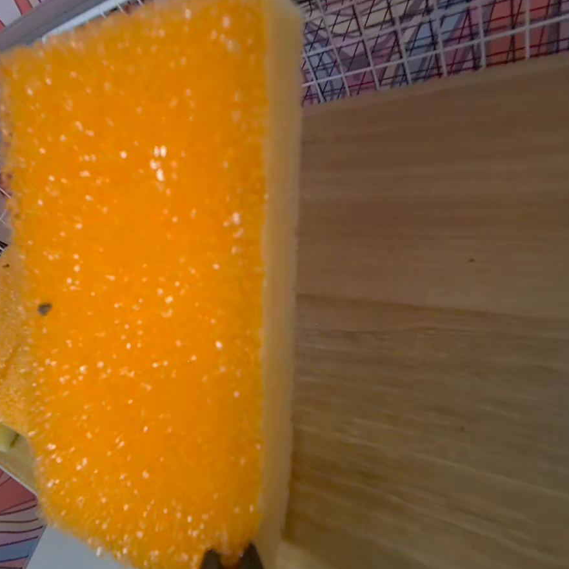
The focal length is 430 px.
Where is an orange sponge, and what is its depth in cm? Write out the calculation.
Position in the image: (151, 106)
Endpoints: (135, 566), (149, 3)
Apparent size = √((149 - 135)² + (566 - 3)²) = 563 px
True size ≈ 10.7 cm
Distance from the camera = focal length · true size / apparent size = 430 · 10.7 / 563 = 8.2 cm
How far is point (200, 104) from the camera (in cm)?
7.4
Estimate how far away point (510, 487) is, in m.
0.092
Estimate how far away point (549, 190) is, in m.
0.120
